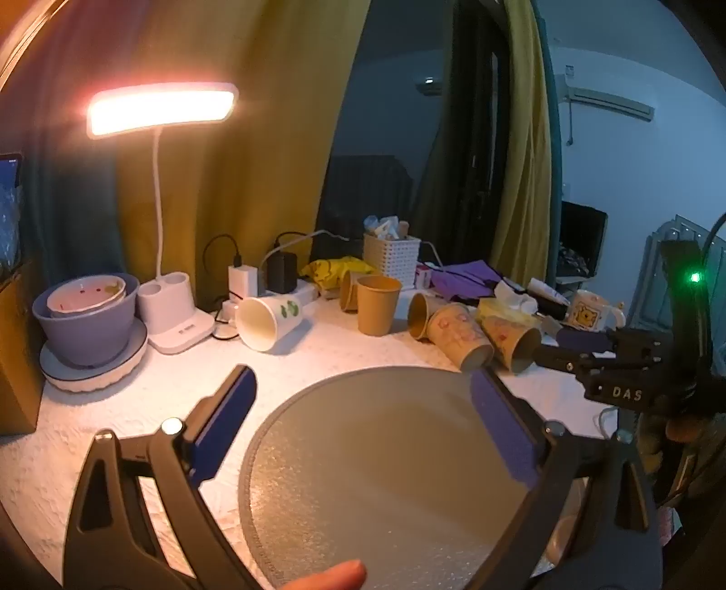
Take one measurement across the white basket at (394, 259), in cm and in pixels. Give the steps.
Physical size ≈ 11.8 cm
Opposite edges: (364, 259), (416, 263)
Apparent size = √((416 - 364)² + (263 - 259)²) = 52 px
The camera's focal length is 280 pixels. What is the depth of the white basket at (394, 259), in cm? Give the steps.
Distance = focal length · physical size / apparent size = 280 · 11.8 / 52 = 63.5 cm
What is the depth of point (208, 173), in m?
0.337
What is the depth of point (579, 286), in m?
1.341
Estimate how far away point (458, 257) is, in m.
1.194
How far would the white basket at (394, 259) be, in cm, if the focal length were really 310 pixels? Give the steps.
Distance = focal length · physical size / apparent size = 310 · 11.8 / 52 = 70.3 cm
